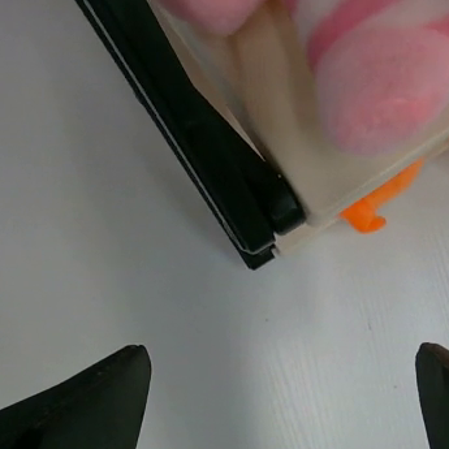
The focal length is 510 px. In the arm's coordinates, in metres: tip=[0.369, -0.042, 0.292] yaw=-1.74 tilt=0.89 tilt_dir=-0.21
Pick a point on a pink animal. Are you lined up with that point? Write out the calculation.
Pink animal: pixel (393, 44)
Where the gripper would land if lowered straight down: (269, 320)
Error right in the image ≈ 0.030 m
Error up in the image ≈ 0.084 m
Image right, in the arm's axes = (cos(yaw), sin(yaw)) = (cos(-1.74), sin(-1.74)) = (-0.168, -0.986)
Image up, in the arm's axes = (-sin(yaw), cos(yaw)) = (0.986, -0.168)
Move = error right * image right + error up * image up = 0.030 * (-0.168, -0.986) + 0.084 * (0.986, -0.168) = (0.078, -0.044) m
New position = tip + move = (0.369, -0.042) + (0.078, -0.044) = (0.447, -0.086) m
Distance to move = sqrt(0.078^2 + (-0.044)^2) = 0.090 m
Lined up (within 0.02 m)? 0.090 >= 0.02, so no
